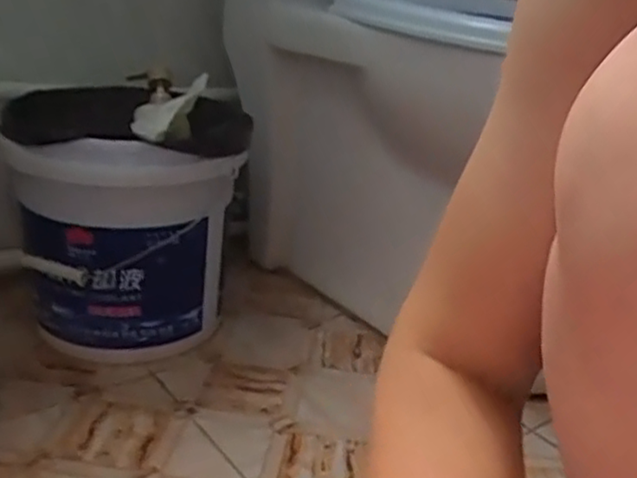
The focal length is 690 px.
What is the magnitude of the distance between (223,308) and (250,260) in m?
0.19

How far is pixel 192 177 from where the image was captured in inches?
27.36

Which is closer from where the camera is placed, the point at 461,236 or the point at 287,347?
the point at 461,236

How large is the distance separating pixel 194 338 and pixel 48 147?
11.00 inches

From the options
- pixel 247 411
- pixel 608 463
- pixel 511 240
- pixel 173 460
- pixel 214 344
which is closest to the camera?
pixel 608 463

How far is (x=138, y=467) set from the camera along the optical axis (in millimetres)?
629

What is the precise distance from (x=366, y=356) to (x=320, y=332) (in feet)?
0.26

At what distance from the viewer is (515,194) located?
316 millimetres

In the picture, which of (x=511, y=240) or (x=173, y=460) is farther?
(x=173, y=460)

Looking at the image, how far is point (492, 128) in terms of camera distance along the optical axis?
312 millimetres

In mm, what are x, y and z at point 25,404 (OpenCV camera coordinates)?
(-301, 170, 709)

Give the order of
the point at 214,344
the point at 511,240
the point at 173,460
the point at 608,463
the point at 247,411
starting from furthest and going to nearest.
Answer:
the point at 214,344 > the point at 247,411 > the point at 173,460 > the point at 511,240 > the point at 608,463

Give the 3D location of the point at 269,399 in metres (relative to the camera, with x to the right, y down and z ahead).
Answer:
(-0.053, 0.175, 0.749)

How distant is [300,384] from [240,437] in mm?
108

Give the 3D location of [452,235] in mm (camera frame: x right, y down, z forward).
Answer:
(65, -1, 334)

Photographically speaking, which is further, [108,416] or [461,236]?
[108,416]

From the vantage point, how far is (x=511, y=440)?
32.0 centimetres

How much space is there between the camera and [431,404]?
1.064 feet

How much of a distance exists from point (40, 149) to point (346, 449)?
0.42 metres

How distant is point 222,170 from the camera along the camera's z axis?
0.73 meters

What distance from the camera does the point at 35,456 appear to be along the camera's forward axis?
2.085 feet

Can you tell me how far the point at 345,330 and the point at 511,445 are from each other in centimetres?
57.6

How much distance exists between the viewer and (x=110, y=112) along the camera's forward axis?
86.2cm
